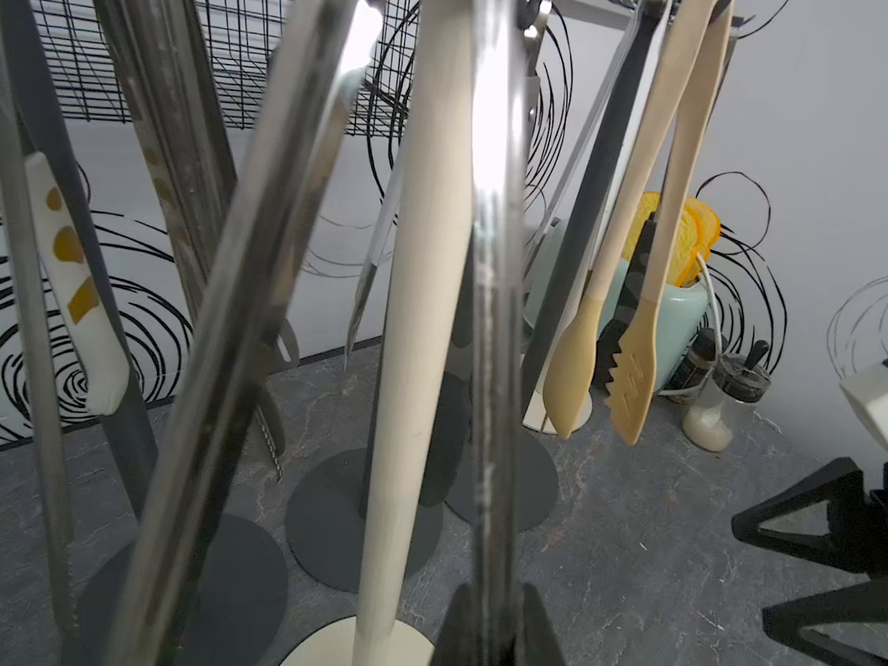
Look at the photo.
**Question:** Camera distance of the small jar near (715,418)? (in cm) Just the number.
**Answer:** 59.4

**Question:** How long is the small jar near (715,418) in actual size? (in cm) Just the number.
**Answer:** 11.8

